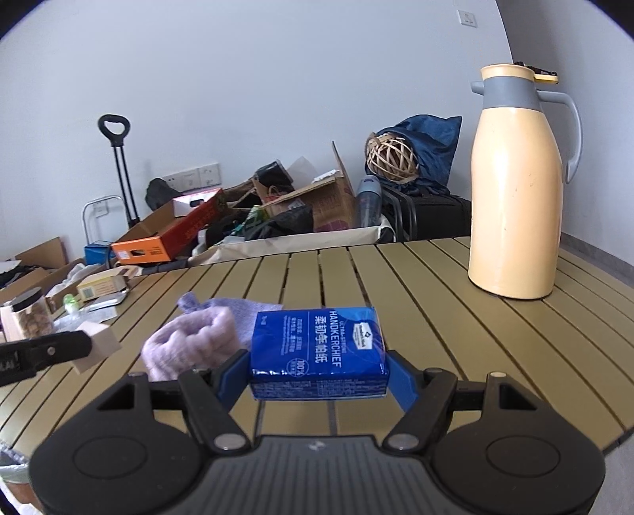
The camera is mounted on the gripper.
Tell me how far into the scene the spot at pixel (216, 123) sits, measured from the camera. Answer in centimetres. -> ~99.2 cm
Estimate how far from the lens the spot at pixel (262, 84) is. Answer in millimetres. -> ~936 mm
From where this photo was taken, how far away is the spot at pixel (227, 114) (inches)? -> ~38.5 in
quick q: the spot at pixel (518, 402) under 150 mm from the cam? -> Yes
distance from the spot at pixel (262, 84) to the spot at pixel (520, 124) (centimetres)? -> ~101.0 cm
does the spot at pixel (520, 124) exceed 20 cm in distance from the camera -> Yes
